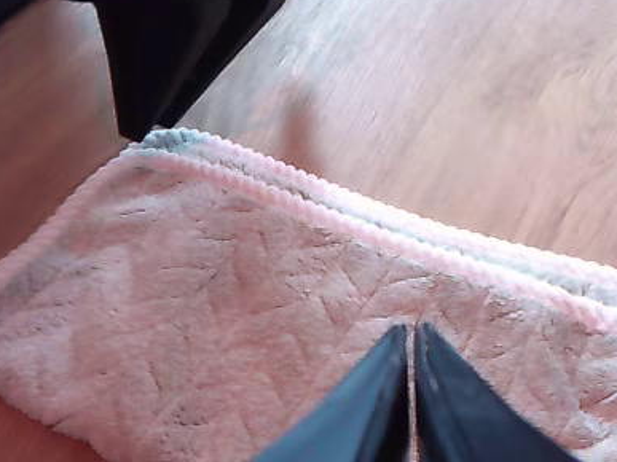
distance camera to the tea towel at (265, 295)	30 cm
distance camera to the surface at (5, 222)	36 cm
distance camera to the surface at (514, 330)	27 cm
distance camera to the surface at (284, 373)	27 cm
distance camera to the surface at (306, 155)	35 cm
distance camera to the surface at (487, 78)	36 cm
